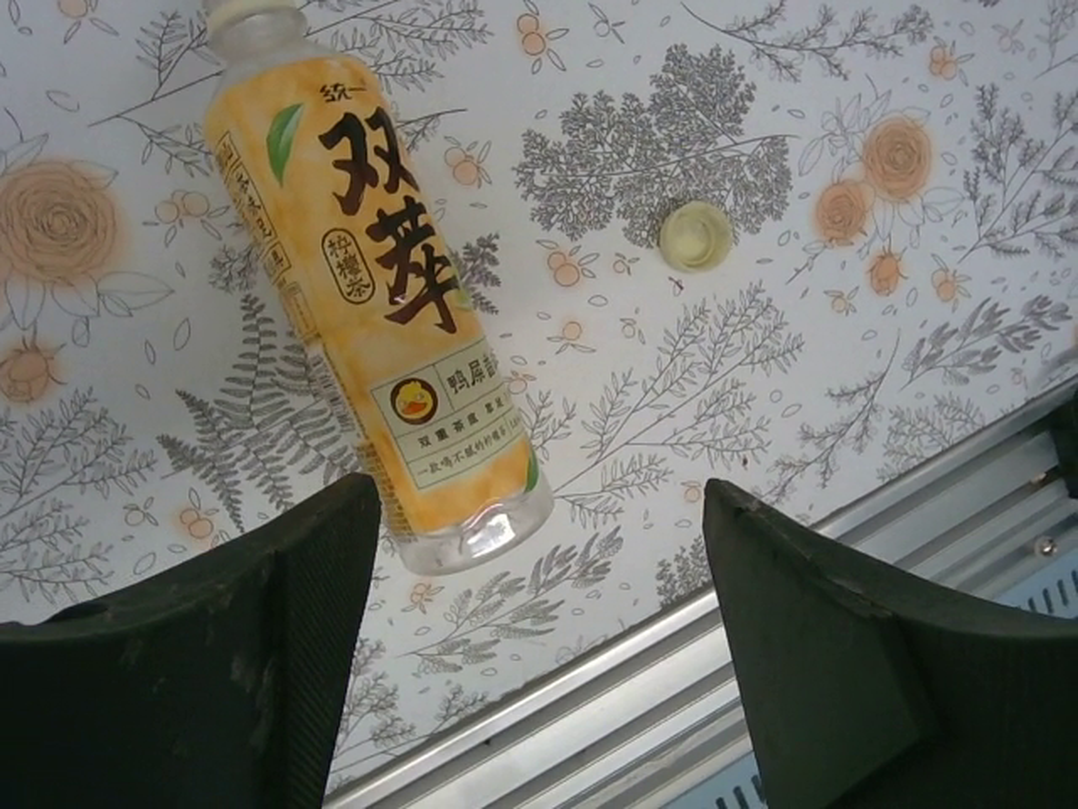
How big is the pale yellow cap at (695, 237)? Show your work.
Actual size ≈ 3.2 cm
Endpoints: (663, 254), (728, 221)
Size in pixels = sqrt((728 - 663)^2 + (254 - 221)^2) = 73 px
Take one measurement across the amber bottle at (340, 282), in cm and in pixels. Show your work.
Actual size ≈ 5.7 cm
Endpoints: (285, 306), (442, 239)
Size in pixels = sqrt((442 - 285)^2 + (306 - 239)^2) = 171 px
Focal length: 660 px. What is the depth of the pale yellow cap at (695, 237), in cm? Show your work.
Depth = focal length * actual size / size in pixels = 660 * 3.2 / 73 = 28.9 cm
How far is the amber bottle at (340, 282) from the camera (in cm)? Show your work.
Depth = focal length * actual size / size in pixels = 660 * 5.7 / 171 = 22.0 cm
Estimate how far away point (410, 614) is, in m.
0.285
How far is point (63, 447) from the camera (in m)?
0.247
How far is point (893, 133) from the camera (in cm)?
31.8
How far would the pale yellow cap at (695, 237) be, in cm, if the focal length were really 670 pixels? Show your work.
Depth = focal length * actual size / size in pixels = 670 * 3.2 / 73 = 29.4 cm
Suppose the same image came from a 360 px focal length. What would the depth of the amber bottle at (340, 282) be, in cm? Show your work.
Depth = focal length * actual size / size in pixels = 360 * 5.7 / 171 = 12.0 cm
